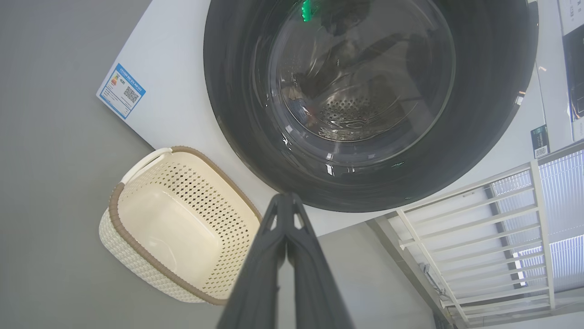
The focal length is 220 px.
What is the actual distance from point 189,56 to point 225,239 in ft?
1.328

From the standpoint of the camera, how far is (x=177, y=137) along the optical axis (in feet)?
1.552

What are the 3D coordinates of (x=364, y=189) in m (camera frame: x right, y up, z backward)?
(0.138, -0.058, -0.424)

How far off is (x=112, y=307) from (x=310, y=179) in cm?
38.6

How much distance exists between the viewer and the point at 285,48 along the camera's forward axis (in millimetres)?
360

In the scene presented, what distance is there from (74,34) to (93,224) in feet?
1.476

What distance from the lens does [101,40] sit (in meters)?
0.535

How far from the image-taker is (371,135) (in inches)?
16.58

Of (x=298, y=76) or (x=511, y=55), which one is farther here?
(x=298, y=76)

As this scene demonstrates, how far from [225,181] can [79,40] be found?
47.4cm

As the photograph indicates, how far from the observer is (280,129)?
1.348 feet

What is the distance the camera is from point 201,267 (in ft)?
1.594

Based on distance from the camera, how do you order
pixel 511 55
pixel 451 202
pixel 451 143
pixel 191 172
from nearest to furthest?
pixel 511 55 → pixel 451 143 → pixel 191 172 → pixel 451 202

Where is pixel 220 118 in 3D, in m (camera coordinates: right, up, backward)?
(-0.122, 0.071, -0.385)

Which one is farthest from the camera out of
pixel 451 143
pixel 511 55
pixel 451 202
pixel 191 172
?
pixel 451 202

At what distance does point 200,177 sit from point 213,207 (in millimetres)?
82

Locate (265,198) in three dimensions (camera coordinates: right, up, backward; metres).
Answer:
(-0.060, -0.094, -0.526)

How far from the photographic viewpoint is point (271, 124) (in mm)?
398

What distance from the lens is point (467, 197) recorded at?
50.71 inches

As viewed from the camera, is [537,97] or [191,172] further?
[191,172]

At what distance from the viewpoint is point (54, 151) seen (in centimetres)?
37.1

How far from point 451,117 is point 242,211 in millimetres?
439
